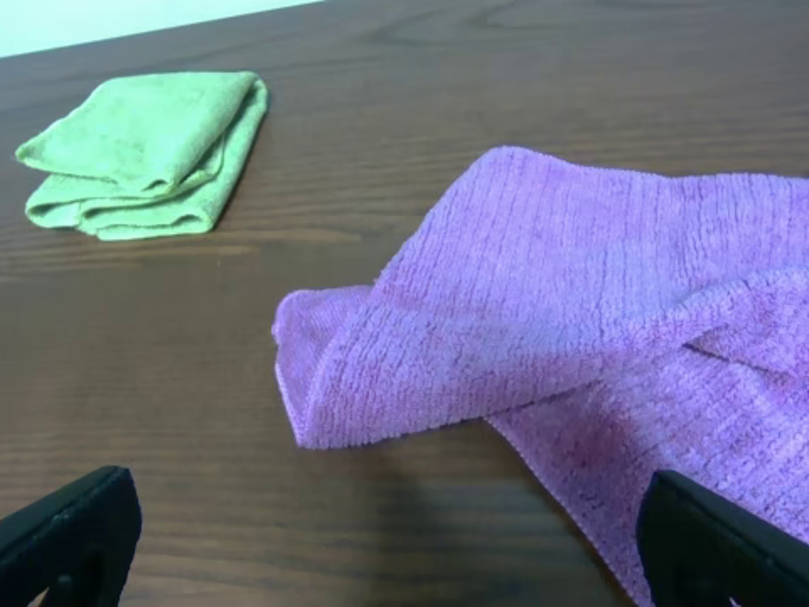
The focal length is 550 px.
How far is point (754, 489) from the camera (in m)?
0.185
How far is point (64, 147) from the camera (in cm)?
37.0
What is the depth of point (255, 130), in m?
0.392
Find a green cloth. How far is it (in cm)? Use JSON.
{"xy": [140, 154], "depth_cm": 35.7}
